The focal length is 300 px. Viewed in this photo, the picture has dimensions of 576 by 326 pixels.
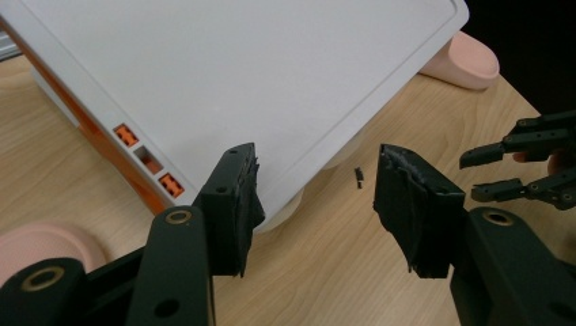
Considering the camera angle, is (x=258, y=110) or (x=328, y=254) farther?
(x=328, y=254)

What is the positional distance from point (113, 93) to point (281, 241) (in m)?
0.207

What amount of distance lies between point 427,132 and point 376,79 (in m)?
0.267

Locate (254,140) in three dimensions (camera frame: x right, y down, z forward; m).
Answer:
(-0.015, -0.010, 0.130)

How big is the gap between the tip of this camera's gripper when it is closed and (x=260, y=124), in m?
0.037

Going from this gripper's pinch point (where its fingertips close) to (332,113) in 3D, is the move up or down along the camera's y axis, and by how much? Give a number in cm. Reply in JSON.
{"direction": "up", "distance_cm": 2.7}

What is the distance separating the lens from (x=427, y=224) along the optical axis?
74mm

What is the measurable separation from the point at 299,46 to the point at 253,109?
1.86 inches

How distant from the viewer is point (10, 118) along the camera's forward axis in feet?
0.863

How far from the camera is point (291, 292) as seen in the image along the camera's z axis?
0.272m

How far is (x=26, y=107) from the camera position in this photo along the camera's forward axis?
0.886 ft

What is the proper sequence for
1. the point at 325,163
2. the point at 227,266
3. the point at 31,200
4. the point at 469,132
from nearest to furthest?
1. the point at 227,266
2. the point at 325,163
3. the point at 31,200
4. the point at 469,132

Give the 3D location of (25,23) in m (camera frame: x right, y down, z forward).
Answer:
(-0.107, -0.057, 0.119)

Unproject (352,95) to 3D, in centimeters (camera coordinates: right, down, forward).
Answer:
(3.4, -3.5, 15.5)

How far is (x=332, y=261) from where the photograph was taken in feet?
0.962

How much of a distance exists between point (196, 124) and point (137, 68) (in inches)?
1.40

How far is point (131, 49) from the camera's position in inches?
5.07

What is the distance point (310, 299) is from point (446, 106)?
1.081 ft

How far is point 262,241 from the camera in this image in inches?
11.11

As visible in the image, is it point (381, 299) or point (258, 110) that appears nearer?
point (258, 110)

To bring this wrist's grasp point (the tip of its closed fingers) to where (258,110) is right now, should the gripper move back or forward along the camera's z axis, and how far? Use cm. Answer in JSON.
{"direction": "forward", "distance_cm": 2.4}

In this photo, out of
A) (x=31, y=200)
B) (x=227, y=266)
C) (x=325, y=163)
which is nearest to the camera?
(x=227, y=266)

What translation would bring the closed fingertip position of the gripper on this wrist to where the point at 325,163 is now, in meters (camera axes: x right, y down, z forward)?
(0.007, -0.002, 0.022)

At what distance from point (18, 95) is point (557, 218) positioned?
650mm

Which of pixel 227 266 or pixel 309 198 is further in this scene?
pixel 309 198

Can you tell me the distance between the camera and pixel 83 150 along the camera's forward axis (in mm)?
269

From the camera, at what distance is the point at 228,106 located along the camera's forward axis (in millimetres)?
133
